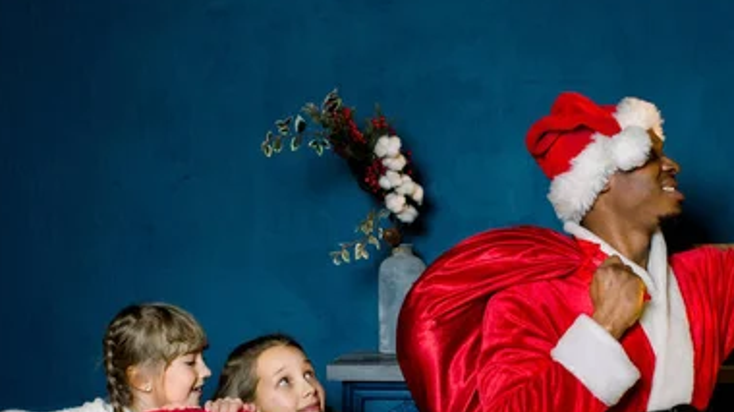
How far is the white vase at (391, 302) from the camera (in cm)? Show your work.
Edges: (414, 250), (378, 351)
Physical span ≈ 27.7 cm
Span in the image = √((414 - 378)² + (351 - 250)²) = 107 px
Focal length ≈ 1160 px
Distance from the camera = focal length × physical span / span in the image = 1160 × 27.7 / 107 = 300.3 cm
